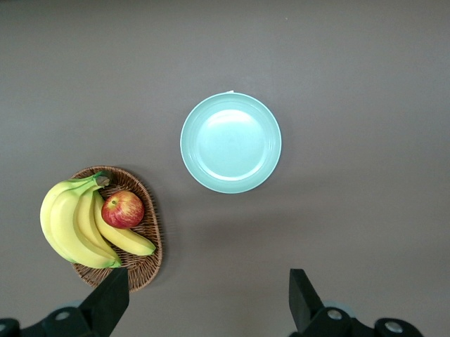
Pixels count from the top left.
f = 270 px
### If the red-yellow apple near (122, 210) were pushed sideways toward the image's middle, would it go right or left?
Right.

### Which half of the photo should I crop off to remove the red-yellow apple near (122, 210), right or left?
Left.

